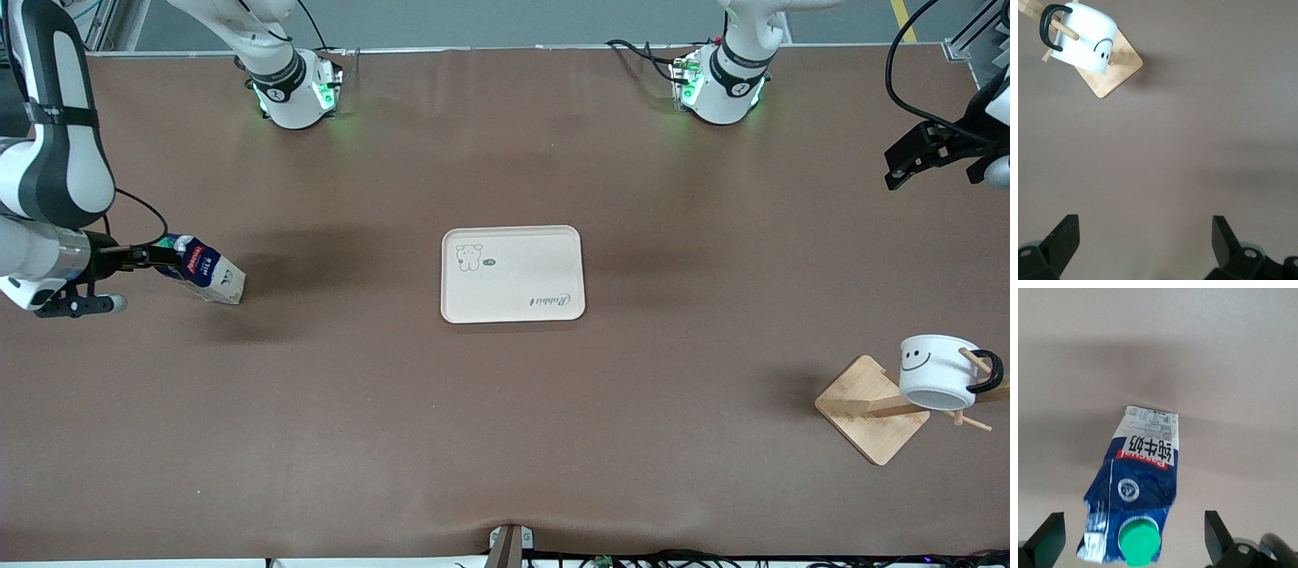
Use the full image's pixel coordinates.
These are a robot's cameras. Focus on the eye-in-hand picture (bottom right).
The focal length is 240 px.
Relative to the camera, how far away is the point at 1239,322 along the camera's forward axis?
297 millimetres

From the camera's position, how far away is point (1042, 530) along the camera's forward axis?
4.82 inches

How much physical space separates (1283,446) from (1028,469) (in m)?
0.420

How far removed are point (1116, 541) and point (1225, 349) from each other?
26.1 cm

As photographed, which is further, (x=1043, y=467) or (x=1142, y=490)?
(x=1043, y=467)

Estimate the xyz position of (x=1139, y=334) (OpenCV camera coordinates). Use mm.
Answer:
(-25, -121, 308)

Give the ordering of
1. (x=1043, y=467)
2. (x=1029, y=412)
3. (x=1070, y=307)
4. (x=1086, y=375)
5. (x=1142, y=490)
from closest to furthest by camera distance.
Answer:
(x=1142, y=490) → (x=1070, y=307) → (x=1086, y=375) → (x=1029, y=412) → (x=1043, y=467)

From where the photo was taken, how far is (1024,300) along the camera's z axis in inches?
11.65

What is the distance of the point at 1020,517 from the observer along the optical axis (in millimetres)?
449

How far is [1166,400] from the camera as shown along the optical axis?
34.3cm

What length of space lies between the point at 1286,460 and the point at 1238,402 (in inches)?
5.01

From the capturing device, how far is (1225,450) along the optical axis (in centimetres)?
37.1

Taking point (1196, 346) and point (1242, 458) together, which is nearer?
point (1196, 346)

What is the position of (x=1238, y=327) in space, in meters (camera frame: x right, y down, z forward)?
(0.101, -0.126, 0.300)

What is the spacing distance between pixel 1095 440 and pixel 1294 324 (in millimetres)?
316

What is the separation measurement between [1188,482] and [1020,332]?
335mm

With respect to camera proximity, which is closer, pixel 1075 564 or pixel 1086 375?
pixel 1086 375

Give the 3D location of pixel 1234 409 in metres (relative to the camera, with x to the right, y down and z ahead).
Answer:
(0.109, -0.027, 0.344)

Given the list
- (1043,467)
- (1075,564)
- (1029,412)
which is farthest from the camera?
(1075,564)

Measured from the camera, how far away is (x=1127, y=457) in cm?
21.5

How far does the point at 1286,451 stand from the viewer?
0.367 metres

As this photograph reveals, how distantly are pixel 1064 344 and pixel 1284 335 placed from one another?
286 mm

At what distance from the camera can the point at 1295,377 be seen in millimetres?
322
